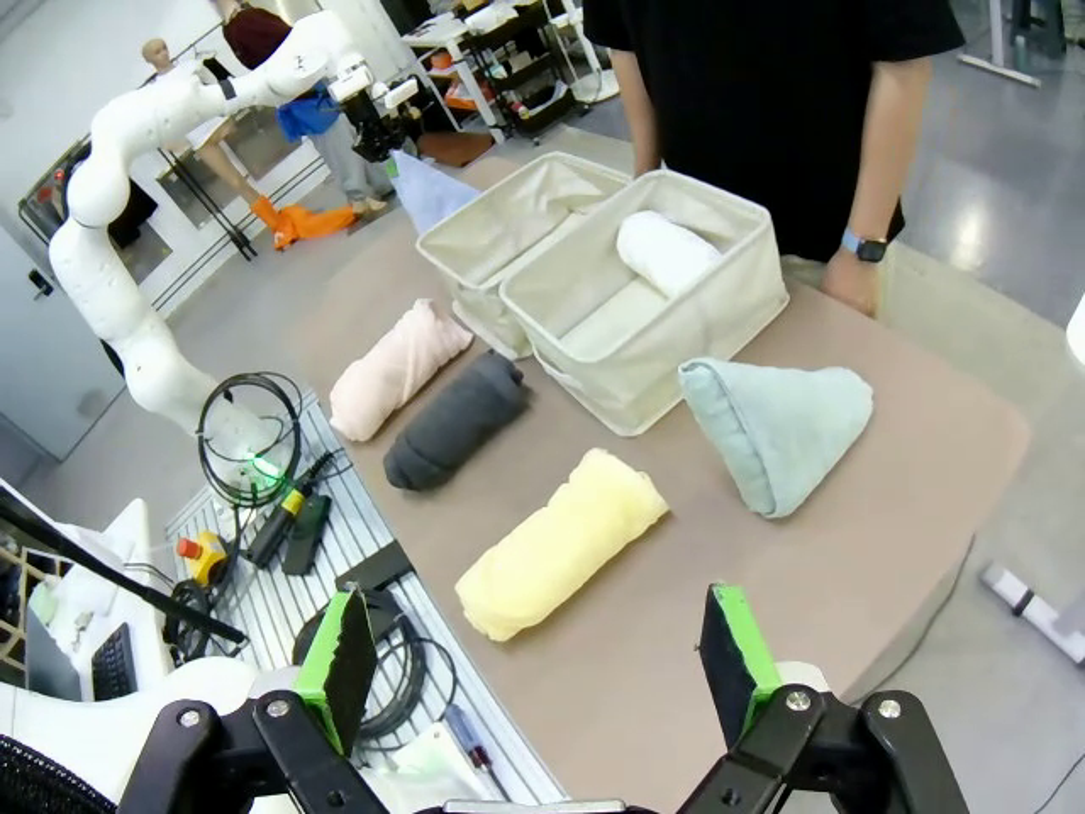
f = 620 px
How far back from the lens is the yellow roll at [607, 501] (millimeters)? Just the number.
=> 591
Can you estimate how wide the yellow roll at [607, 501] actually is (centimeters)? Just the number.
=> 8.6
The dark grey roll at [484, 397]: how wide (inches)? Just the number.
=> 3.3
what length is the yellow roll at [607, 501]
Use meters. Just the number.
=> 0.221
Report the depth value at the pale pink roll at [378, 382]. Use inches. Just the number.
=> 33.0
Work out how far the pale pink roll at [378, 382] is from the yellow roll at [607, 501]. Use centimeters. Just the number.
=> 40.5
